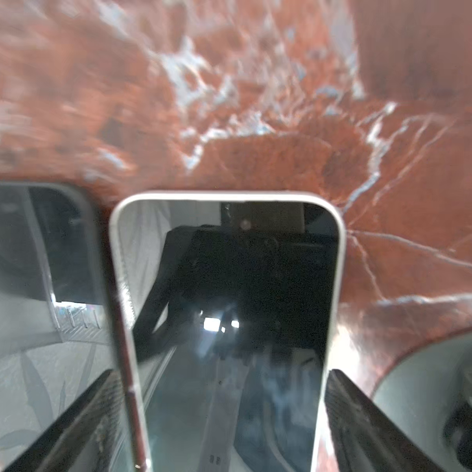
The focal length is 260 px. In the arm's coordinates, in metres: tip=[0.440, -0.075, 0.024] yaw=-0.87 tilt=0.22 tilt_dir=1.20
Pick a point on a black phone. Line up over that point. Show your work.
Black phone: at (10, 286)
Where the gripper would land: (224, 374)
Gap right in the image ≈ -0.077 m
Gap up in the image ≈ 0.032 m
Image right, in the arm's axes = (cos(yaw), sin(yaw)) = (cos(-0.87), sin(-0.87)) = (0.645, -0.764)
Image up, in the arm's axes = (-sin(yaw), cos(yaw)) = (0.764, 0.645)
Move = gap right × image right + gap up × image up = -0.077 × (0.645, -0.764) + 0.032 × (0.764, 0.645) = (-0.025, 0.079) m
Goal = tip + move = (0.440, -0.075) + (-0.025, 0.079) = (0.415, 0.004) m
Length of the move = √((-0.025)² + 0.079²) = 0.083 m
Lined up to begin with (within 0.02 m)? 0.083 ≥ 0.02, so no
